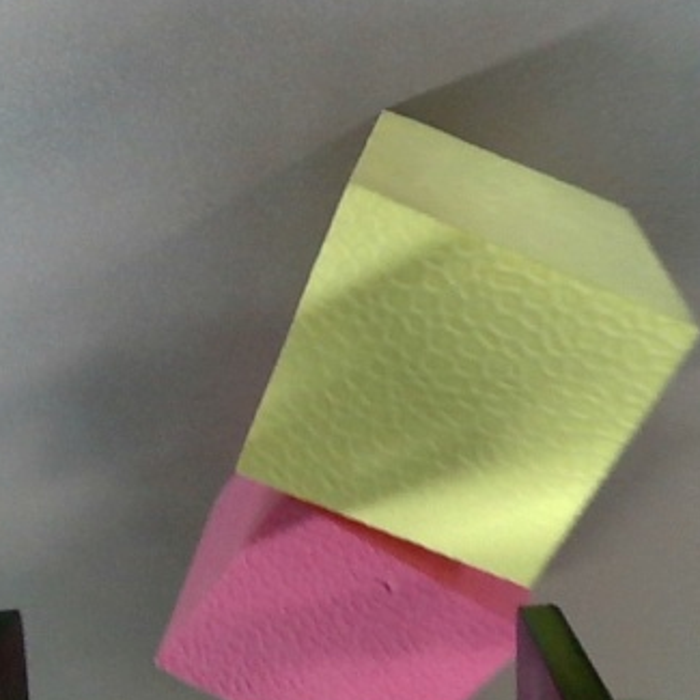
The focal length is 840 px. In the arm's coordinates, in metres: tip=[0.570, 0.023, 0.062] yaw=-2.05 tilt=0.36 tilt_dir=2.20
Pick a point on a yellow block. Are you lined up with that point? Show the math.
Yellow block: at (472, 350)
Spot straight below the gripper: (282, 589)
Error right in the image ≈ 0.035 m
Error up in the image ≈ 0.060 m
Image right, in the arm's axes = (cos(yaw), sin(yaw)) = (cos(-2.05), sin(-2.05)) = (-0.461, -0.887)
Image up, in the arm's axes = (-sin(yaw), cos(yaw)) = (0.887, -0.461)
Move = error right * image right + error up * image up = 0.035 * (-0.461, -0.887) + 0.060 * (0.887, -0.461) = (0.037, -0.059) m
Target = tip + move = (0.570, 0.023) + (0.037, -0.059) = (0.607, -0.036) m
Length of the move = sqrt(0.037^2 + (-0.059)^2) = 0.070 m
Lined up (within 0.02 m)? 0.070 >= 0.02, so no
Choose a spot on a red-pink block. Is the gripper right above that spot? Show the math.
Red-pink block: at (334, 636)
Spot straight below the gripper: (282, 589)
Error right in the image ≈ 0.011 m
Error up in the image ≈ -0.011 m
Image right, in the arm's axes = (cos(yaw), sin(yaw)) = (cos(-2.05), sin(-2.05)) = (-0.461, -0.887)
Image up, in the arm's axes = (-sin(yaw), cos(yaw)) = (0.887, -0.461)
Move = error right * image right + error up * image up = 0.011 * (-0.461, -0.887) + (-0.011) * (0.887, -0.461) = (-0.015, -0.005) m
Target = tip + move = (0.570, 0.023) + (-0.015, -0.005) = (0.555, 0.018) m
Length of the move = sqrt((-0.015)^2 + (-0.005)^2) = 0.016 m
Lined up (within 0.02 m)? 0.016 < 0.02, so yes
